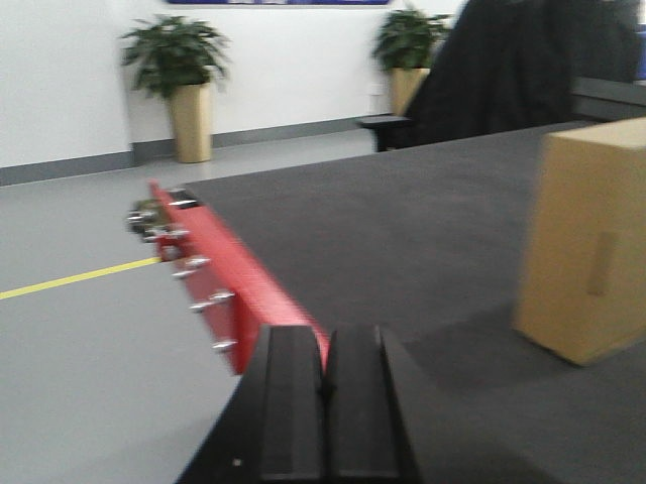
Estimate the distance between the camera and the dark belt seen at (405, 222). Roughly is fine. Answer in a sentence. The dark belt seen at (405, 222) sits about 654 millimetres away.
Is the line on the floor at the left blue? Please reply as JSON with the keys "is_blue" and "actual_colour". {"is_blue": false, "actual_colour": "yellow"}
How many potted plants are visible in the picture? Two potted plants
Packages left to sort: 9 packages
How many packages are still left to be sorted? There are 9 packages left to be sorted.
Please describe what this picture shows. The picture shows a dark, flat surface with a red edge and a cardboard box on it, in a room with a grey floor, white walls and green plants, seen from above a dark gripper.
